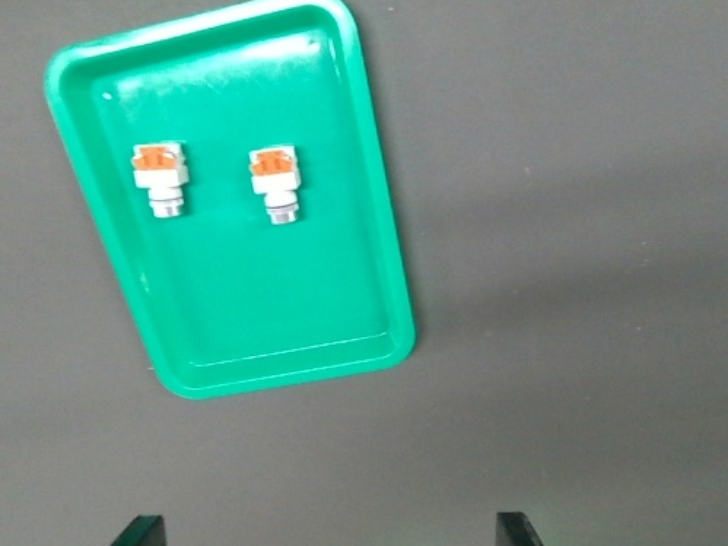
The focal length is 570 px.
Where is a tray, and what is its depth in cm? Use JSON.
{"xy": [292, 294], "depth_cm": 55.8}
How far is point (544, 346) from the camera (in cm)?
57.1
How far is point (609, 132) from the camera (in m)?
0.48
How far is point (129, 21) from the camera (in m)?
0.47
